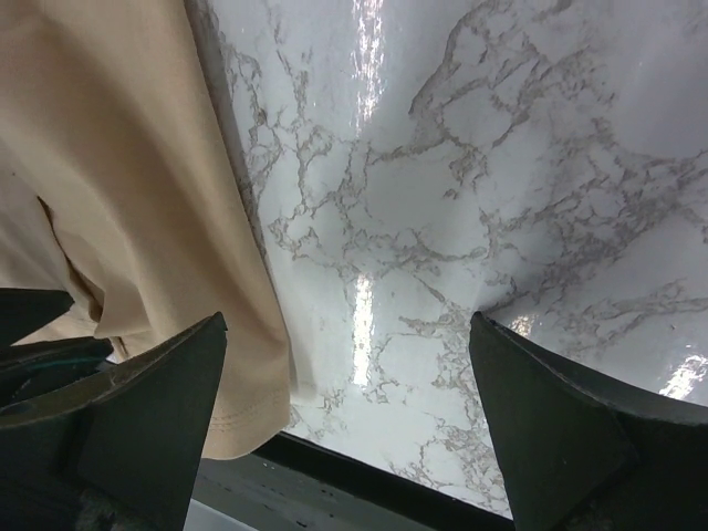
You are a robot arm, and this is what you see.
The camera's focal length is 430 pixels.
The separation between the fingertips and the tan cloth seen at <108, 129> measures 112 mm.
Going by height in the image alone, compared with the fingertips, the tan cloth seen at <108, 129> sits higher.
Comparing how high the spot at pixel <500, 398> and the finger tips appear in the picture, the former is lower.
